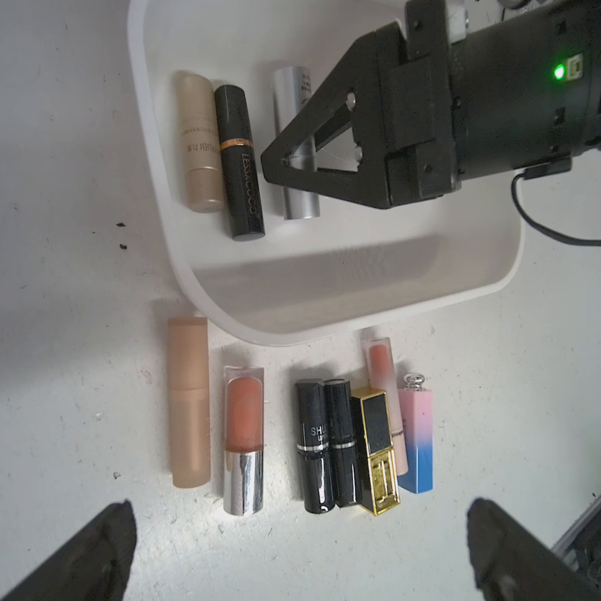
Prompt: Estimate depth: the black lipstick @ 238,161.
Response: 20.7 cm

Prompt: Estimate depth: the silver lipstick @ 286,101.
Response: 22.0 cm

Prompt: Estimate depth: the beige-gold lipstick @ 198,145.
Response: 20.4 cm

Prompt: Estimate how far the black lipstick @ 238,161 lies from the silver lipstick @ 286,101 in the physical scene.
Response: 5.1 cm

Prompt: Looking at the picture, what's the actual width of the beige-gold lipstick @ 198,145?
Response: 2.3 cm

